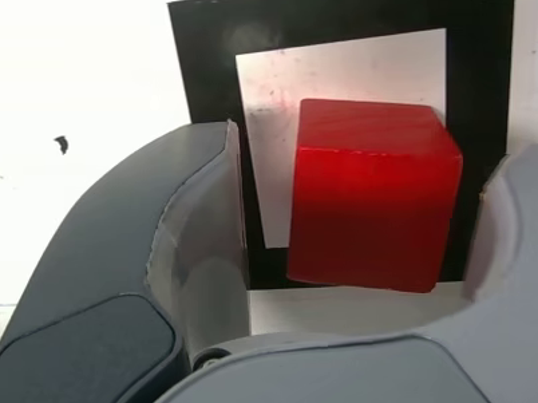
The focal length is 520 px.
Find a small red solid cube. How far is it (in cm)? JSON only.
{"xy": [376, 165], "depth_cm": 12.6}
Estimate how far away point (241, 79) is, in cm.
16.5
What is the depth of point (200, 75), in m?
0.17
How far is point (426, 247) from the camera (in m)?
0.13
